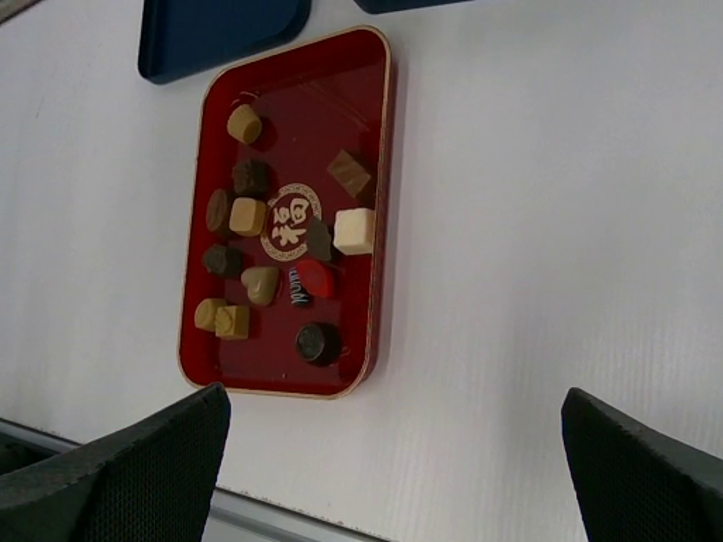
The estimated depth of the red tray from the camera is 0.371 meters.
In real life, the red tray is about 0.239 meters long.
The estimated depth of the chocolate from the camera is 0.391 meters.
